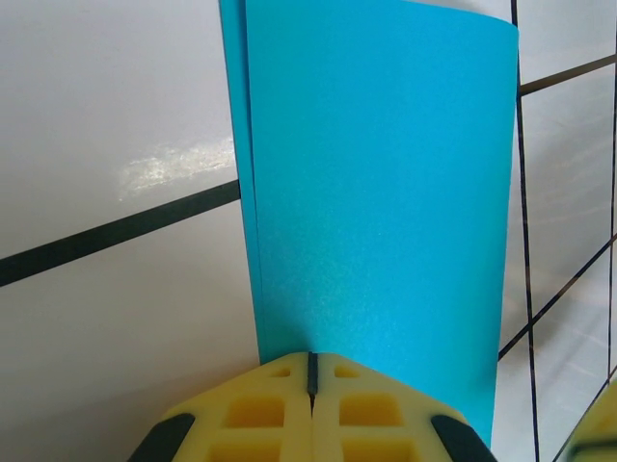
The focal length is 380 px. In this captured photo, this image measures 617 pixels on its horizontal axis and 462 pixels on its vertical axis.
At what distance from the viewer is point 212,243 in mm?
77

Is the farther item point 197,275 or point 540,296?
point 540,296

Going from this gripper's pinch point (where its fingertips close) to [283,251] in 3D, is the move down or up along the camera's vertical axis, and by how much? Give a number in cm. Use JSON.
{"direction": "up", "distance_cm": 3.0}

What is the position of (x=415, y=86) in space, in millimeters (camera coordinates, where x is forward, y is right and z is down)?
(104, 30, -41)

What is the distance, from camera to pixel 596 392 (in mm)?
238

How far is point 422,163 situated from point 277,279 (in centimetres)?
5.6

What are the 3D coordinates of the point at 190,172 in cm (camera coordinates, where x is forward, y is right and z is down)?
(7.2, -2.2, -1.2)

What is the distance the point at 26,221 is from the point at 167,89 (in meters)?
0.032

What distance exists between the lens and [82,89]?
0.061 metres

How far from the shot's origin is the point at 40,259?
6.0 centimetres

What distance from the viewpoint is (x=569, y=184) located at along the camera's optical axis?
0.175m

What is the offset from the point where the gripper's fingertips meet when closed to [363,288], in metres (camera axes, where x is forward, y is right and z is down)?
(0.010, 0.014, -0.019)

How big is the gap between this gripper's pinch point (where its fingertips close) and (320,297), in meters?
0.018

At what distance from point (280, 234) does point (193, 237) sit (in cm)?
2.0

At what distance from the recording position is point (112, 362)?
0.226 ft

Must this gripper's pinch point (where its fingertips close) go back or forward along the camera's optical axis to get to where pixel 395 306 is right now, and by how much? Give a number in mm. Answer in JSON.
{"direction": "forward", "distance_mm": 18}

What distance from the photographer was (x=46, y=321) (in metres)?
0.062

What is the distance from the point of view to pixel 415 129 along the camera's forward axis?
0.107 m

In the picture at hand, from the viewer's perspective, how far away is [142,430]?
74 mm

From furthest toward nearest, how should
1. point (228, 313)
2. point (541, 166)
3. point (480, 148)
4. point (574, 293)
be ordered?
point (574, 293) → point (541, 166) → point (480, 148) → point (228, 313)

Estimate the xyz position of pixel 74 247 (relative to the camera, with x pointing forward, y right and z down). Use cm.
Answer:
(6.3, -3.9, 0.2)

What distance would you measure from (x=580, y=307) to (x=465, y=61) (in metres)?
0.162

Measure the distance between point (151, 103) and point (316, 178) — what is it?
3.9 cm

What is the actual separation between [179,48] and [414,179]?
0.229 ft

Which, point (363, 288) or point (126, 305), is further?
point (363, 288)

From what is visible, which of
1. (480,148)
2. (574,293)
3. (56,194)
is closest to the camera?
(56,194)
